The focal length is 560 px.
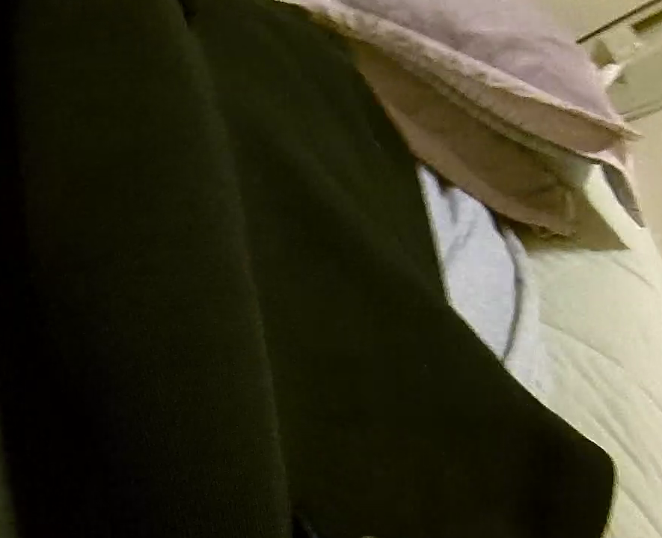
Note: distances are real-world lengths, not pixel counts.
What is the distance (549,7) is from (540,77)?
1643 mm

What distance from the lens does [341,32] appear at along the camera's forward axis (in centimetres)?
69.5

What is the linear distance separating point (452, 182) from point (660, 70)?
127.4cm

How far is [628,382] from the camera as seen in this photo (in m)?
0.46

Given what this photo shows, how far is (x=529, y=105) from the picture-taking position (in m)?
0.66

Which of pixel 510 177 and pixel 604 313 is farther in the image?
pixel 510 177

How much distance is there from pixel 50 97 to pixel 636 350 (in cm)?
54.2

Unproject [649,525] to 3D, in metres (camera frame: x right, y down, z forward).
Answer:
(0.250, 0.173, 0.337)

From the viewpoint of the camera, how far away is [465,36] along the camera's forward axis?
676 mm

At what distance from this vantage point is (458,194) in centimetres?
71.4

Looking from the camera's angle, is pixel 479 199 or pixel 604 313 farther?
pixel 479 199

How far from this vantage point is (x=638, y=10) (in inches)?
72.48

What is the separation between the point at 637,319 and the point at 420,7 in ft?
1.54

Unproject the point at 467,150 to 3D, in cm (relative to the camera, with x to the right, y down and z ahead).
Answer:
(18.7, -16.5, 73.6)

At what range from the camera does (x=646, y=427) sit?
0.42 metres

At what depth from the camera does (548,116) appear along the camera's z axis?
66.3 cm

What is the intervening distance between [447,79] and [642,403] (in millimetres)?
447

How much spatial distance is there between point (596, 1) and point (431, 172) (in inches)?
70.45

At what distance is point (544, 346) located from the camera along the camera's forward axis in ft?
1.63

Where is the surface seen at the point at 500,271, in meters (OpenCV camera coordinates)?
(0.181, -0.002, 0.577)
